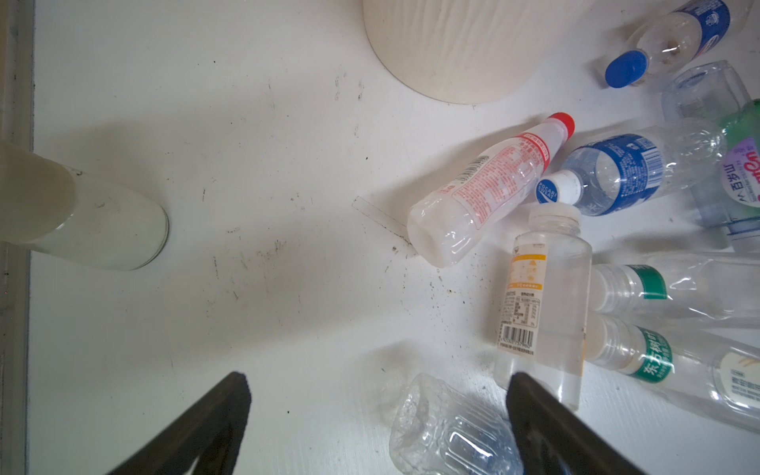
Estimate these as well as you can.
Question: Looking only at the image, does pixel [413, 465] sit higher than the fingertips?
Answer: no

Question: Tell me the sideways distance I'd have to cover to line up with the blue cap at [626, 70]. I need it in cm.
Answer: 27cm to the right

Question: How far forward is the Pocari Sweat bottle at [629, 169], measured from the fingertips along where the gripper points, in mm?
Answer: approx. 155mm

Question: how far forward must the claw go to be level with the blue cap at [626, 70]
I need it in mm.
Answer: approx. 261mm

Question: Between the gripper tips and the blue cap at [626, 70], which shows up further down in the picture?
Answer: the gripper tips

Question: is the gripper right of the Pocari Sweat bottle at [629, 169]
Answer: no

